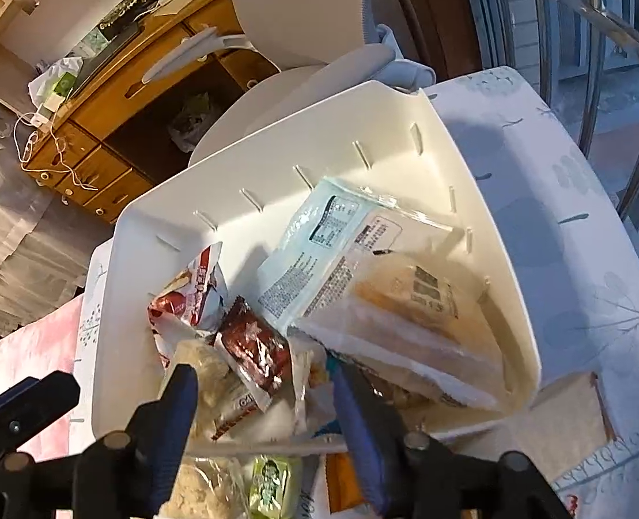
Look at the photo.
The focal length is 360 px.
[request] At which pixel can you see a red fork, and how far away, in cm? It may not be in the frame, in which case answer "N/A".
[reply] N/A
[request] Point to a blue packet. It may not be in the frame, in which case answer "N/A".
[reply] <314, 247>
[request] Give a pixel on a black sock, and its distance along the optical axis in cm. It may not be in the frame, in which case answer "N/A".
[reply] N/A
